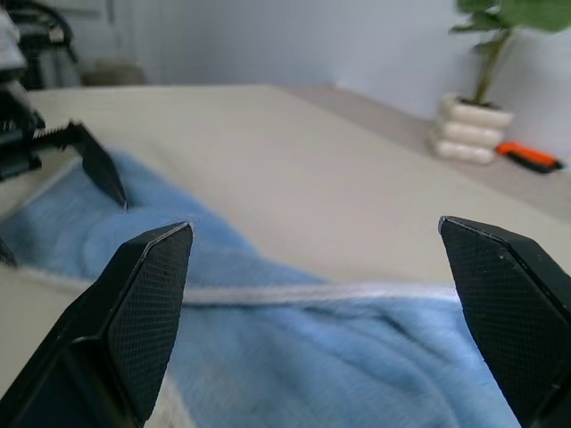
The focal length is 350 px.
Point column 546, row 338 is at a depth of 61 mm.
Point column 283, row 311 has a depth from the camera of 201 mm.
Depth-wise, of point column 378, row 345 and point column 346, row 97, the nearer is point column 378, row 345.
